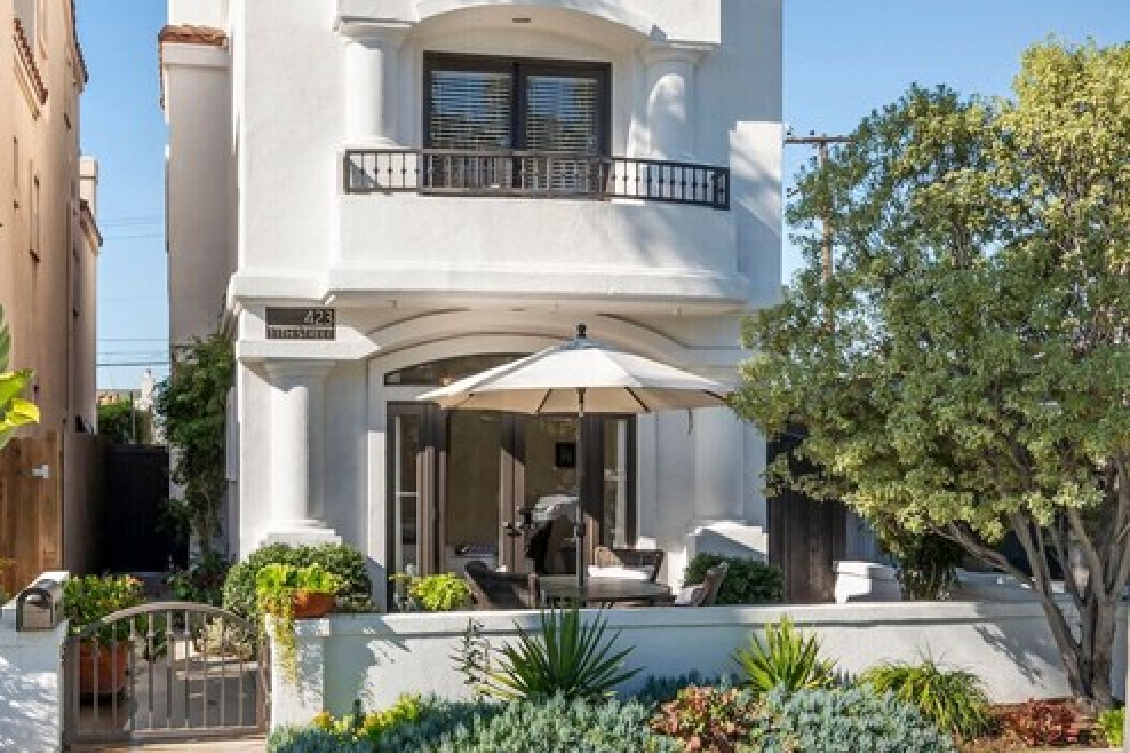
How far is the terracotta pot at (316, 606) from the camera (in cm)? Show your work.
Edges: (292, 605), (335, 605)
Real span ≈ 32.4 cm
Span in pixels = 335 - 292 = 43 px
Focal length ≈ 1280 px
Depth = focal length × real span / span in pixels = 1280 × 32.4 / 43 = 964.5 cm
